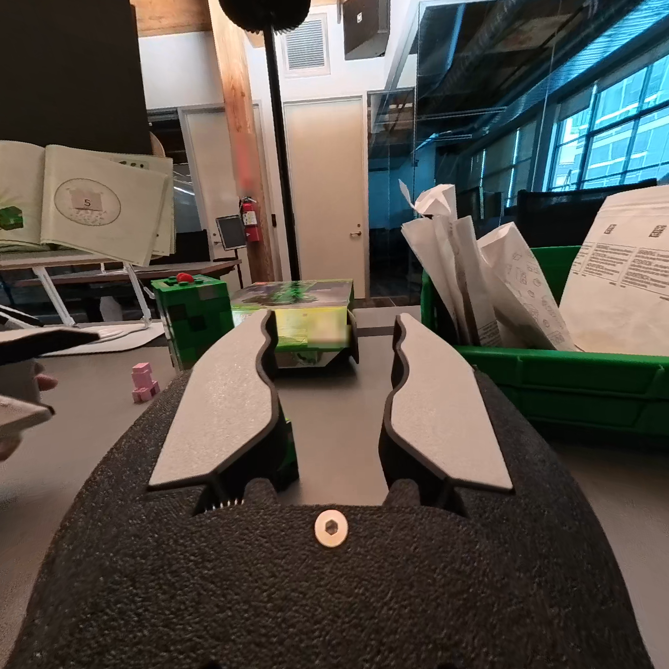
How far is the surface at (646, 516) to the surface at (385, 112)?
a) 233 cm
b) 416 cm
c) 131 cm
b
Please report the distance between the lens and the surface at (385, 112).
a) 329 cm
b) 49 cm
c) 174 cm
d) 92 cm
a
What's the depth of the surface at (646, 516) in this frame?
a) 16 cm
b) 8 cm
a
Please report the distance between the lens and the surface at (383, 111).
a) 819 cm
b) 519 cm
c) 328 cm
c
